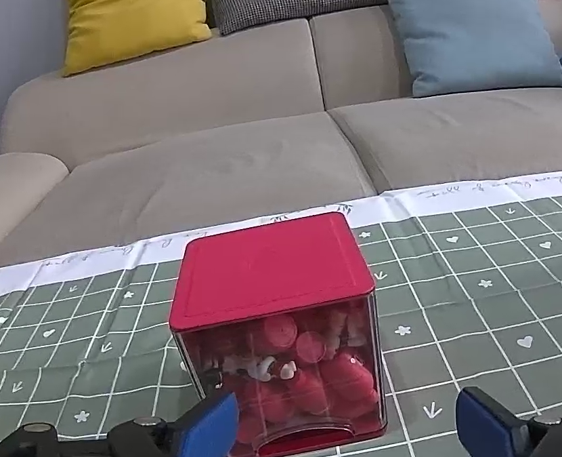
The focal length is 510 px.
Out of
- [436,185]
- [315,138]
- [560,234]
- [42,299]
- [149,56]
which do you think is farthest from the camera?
[149,56]

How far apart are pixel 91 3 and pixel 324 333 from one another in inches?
56.39

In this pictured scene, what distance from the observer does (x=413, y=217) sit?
0.62 m

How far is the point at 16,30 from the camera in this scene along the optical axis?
1.48 meters

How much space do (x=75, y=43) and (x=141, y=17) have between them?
21.4 centimetres

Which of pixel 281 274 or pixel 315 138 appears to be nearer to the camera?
pixel 281 274

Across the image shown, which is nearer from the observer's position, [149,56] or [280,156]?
[280,156]

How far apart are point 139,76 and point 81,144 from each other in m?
0.26

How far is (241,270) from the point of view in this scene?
0.32 meters

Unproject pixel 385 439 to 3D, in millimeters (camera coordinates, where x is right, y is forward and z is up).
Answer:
(69, 313, -142)

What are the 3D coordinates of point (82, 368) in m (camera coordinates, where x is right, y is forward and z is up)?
(-0.198, 0.457, -0.132)

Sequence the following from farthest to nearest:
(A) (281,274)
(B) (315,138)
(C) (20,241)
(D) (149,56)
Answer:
(D) (149,56)
(B) (315,138)
(C) (20,241)
(A) (281,274)

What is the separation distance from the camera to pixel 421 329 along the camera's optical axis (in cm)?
41.4

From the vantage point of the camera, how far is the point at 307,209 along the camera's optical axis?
2.334 feet

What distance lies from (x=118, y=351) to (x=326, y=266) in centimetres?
26.7

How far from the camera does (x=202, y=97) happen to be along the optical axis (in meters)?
1.35

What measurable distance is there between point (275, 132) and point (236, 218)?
0.42 m

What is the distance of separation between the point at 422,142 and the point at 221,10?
0.82m

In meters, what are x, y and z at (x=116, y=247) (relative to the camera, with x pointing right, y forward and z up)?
(-0.247, 0.726, -0.025)

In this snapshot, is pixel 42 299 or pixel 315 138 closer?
pixel 42 299

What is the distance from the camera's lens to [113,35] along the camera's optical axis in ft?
4.37

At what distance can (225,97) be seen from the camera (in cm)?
134.8

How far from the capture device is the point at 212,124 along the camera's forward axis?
53.46 inches
